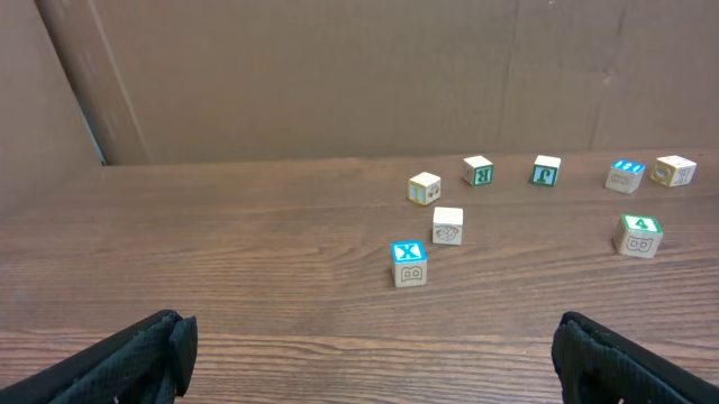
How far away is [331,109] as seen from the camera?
2.029 feet

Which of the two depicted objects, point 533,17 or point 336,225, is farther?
point 533,17

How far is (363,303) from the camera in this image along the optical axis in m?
0.333

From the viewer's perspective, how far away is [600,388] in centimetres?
7.1

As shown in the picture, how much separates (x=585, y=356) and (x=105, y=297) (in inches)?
16.69

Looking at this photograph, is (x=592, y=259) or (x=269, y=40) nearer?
(x=592, y=259)

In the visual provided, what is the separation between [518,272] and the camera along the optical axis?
13.94 inches

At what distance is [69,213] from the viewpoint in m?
0.526

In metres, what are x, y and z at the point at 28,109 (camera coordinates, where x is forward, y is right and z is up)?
(0.589, -0.542, 0.153)

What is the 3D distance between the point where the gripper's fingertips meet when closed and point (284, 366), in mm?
215

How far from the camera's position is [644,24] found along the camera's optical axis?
0.499 meters

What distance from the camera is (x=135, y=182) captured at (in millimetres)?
610

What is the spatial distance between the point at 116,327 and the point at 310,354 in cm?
18.6

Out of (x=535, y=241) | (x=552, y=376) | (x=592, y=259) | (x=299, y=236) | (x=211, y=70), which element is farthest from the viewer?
(x=211, y=70)

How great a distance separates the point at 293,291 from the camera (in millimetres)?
354

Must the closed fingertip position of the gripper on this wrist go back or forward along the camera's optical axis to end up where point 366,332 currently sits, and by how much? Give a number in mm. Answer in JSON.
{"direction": "forward", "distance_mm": 209}

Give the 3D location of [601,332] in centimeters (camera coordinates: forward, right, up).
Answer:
(7.7, 5.2, -2.8)

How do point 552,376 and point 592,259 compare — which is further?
point 592,259

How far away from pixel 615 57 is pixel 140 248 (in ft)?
2.271

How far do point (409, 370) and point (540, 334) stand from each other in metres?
0.111

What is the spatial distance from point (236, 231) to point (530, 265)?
33.7 cm

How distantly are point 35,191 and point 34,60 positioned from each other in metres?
0.217

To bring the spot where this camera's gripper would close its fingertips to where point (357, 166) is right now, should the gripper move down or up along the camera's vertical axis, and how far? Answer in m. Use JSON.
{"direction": "up", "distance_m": 0.093}

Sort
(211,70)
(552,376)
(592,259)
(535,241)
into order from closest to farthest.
(552,376)
(592,259)
(535,241)
(211,70)

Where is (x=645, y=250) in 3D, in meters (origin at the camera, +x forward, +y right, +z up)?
(0.356, 0.280, -0.047)

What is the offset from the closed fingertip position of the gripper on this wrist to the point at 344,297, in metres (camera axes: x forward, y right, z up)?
(0.246, -0.015, -0.055)

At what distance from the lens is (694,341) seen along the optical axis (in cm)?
27.5
